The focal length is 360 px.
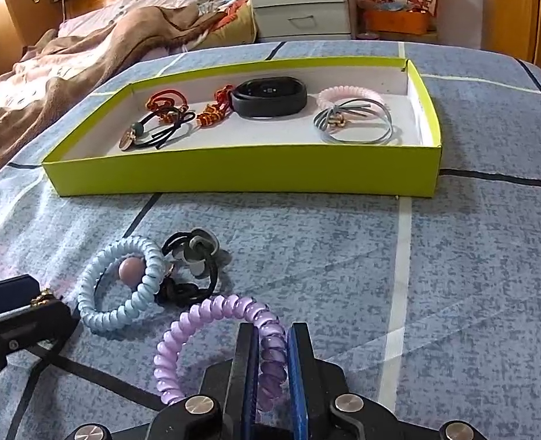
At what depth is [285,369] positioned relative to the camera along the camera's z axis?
115 mm

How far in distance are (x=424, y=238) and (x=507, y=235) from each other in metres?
0.05

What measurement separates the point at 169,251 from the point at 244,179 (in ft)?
0.20

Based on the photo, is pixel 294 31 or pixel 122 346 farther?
pixel 294 31

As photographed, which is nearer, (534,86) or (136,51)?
(534,86)

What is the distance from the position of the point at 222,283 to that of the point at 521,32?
1.18 m

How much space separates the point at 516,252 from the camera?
147 millimetres

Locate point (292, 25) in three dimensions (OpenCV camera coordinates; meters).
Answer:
(0.089, -0.780, 1.277)

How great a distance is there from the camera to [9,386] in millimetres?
131

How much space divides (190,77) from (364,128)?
7.05 inches

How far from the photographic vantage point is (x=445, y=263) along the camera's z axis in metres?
0.15

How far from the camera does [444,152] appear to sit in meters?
0.21

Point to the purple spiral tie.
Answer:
[214, 343]

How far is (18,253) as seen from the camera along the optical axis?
8.44 inches

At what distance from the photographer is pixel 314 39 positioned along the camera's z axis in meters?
1.30

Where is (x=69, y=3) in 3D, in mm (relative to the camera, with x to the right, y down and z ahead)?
(-1342, -1496, 1815)

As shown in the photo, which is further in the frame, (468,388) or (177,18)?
(177,18)

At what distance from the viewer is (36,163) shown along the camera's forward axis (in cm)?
31.7
